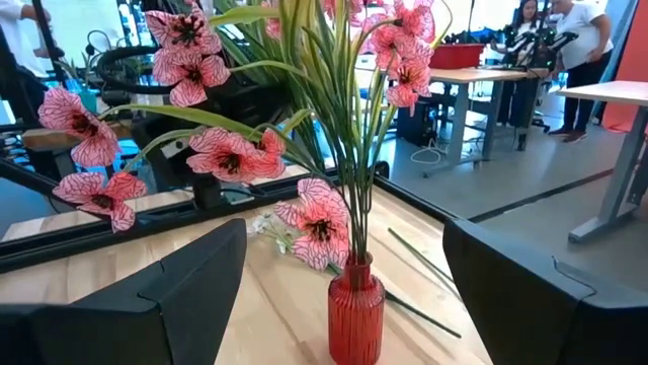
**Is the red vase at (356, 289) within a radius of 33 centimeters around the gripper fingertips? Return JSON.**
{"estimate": true}

